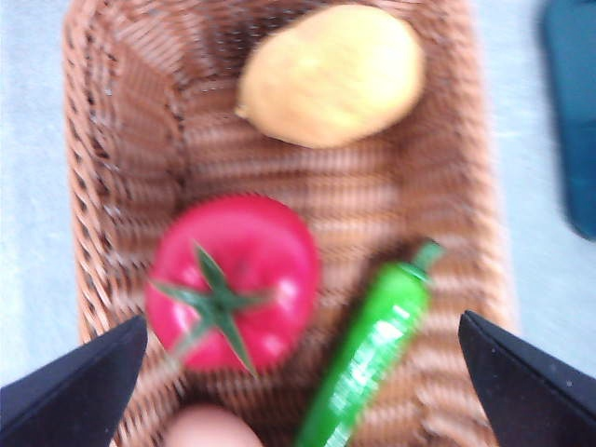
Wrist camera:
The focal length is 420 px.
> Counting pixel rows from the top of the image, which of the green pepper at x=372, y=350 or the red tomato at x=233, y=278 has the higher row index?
the green pepper
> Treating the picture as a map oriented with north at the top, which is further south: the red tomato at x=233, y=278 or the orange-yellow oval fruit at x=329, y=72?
the red tomato
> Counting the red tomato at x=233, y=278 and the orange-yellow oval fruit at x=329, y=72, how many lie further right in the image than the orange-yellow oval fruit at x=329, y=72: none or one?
none
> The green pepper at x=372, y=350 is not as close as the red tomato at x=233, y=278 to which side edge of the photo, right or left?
left
